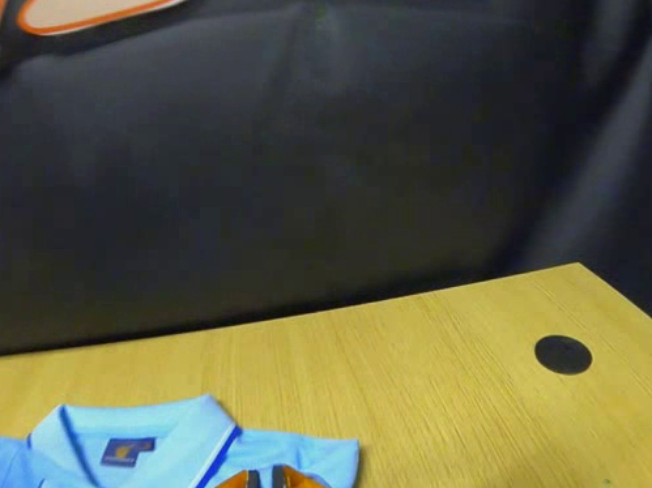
Operator: From where this photo was taken, how far away is pixel (293, 119)? Reply in plain English.
Robot: About 332 mm.
Operator: From where this photo was taken, how far away is the collar at (139, 437)? Reply in plain English.
Robot: About 253 mm.
Operator: From where this photo was taken, how far away is pixel (294, 148)? Reply in plain English.
Robot: About 343 mm.
Operator: From where this photo was taken, how far away is pixel (261, 341)? Reply in plain English.
Robot: About 376 mm.
Operator: From where this photo was taken, how far away is pixel (275, 114)? Reply in plain English.
Robot: About 326 mm.
